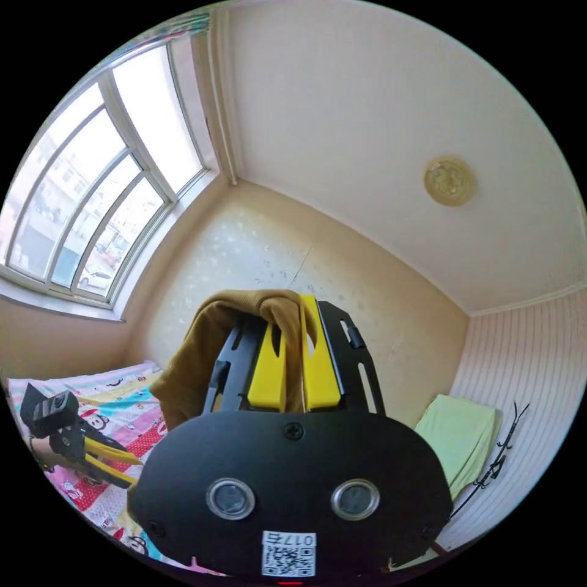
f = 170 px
### Report the depth value at the spot at (351, 430). No need to be exact. Tell me briefly.
Seen from the camera, the spot at (351, 430) lies at a depth of 44 mm.

### Looking at this photo, what's the depth of the spot at (324, 424)? No need to be exact. Tell me briefly.
From the lens, the spot at (324, 424) is about 46 mm away.

### Depth to the spot at (317, 430), please. No need to be exact. Tell me briefly.
The spot at (317, 430) lies at roughly 44 mm from the camera.

### How far does the camera sit from the spot at (354, 422)? No need to be exact. Tell me briefly.
The distance from the camera to the spot at (354, 422) is 46 mm.

